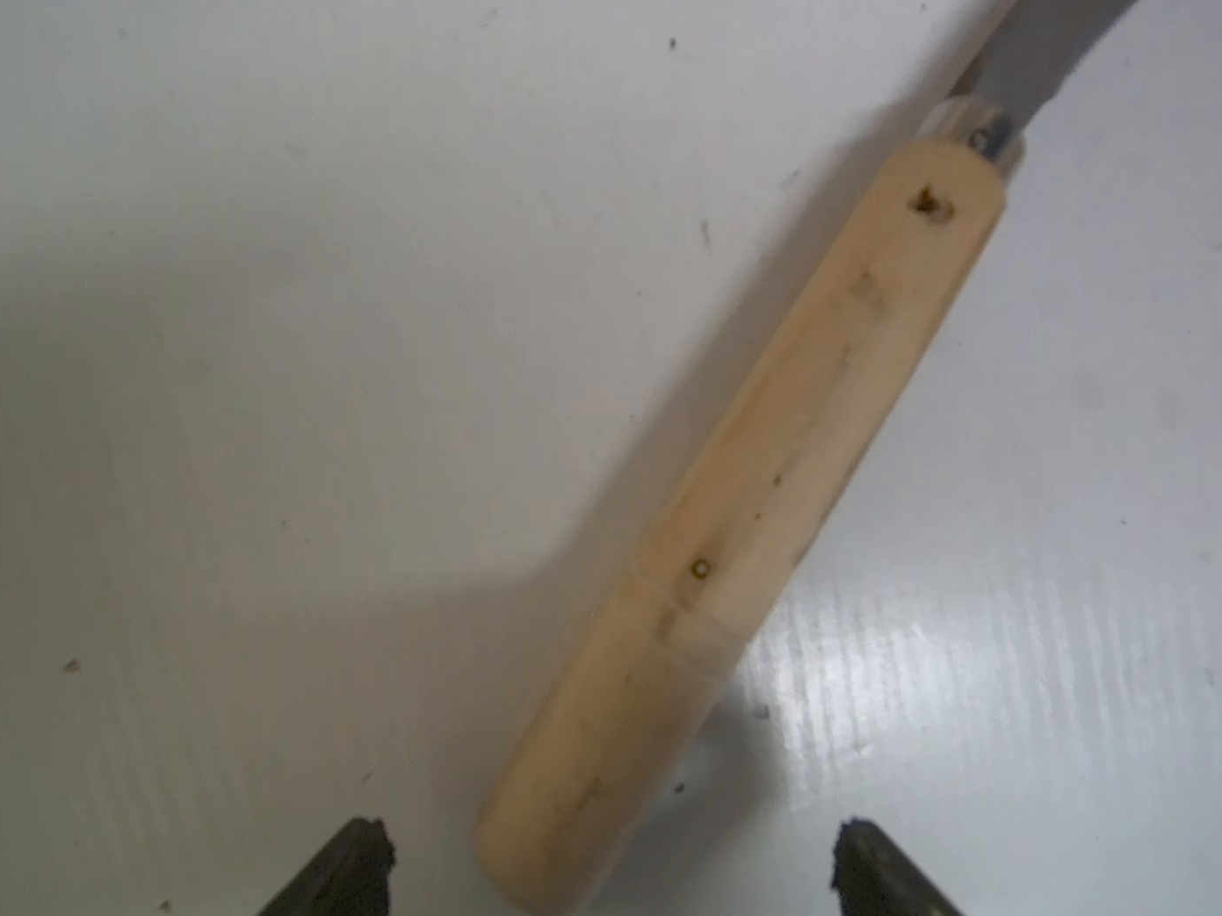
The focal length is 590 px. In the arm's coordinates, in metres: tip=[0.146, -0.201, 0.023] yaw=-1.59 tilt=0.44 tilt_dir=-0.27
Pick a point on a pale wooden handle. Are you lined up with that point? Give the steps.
Pale wooden handle: pixel (599, 752)
Going straight down, the gripper lands at: (614, 849)
Error right in the image ~ -0.002 m
Error up in the image ~ 0.016 m
Image right, in the arm's axes = (cos(yaw), sin(yaw)) = (cos(-1.59), sin(-1.59)) = (-0.019, -1.000)
Image up, in the arm's axes = (-sin(yaw), cos(yaw)) = (1.000, -0.019)
Move = error right * image right + error up * image up = -0.002 * (-0.019, -1.000) + 0.016 * (1.000, -0.019) = (0.016, 0.002) m
New position = tip + move = (0.146, -0.201) + (0.016, 0.002) = (0.162, -0.199) m
Distance to move = sqrt(0.016**2 + 0.002**2) = 0.016 m
Lined up (within 0.02 m)? 0.016 < 0.02, so yes
